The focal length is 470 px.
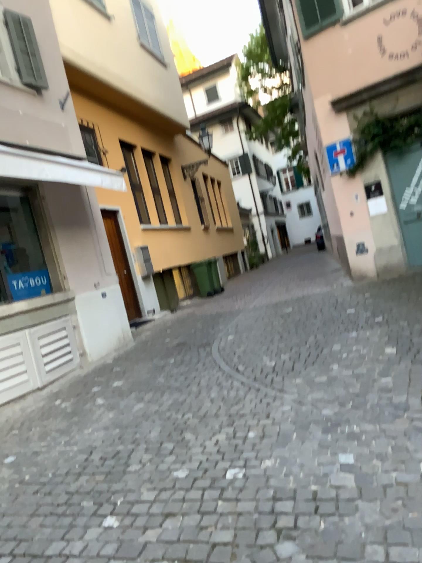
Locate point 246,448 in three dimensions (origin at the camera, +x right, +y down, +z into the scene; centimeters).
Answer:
(23, 112, 300)

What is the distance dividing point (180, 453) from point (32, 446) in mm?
1367

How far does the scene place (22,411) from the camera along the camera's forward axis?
4.72 metres

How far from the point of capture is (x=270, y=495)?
2.43 m

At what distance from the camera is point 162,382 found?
4605 mm

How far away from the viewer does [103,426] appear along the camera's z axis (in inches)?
151

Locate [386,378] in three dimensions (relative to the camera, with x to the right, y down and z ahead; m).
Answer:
(1.36, 0.79, 3.57)

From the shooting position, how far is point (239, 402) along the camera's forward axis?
387 centimetres

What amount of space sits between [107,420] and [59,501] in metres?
1.19

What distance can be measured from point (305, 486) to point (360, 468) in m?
0.32

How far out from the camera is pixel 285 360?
4605 mm

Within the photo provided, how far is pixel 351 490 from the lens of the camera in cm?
235

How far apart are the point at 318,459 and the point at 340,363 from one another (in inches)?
63.8

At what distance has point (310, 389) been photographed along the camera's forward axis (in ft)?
12.5

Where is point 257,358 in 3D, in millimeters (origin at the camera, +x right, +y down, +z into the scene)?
(486, 855, 4789)

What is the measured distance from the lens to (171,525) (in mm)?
2271
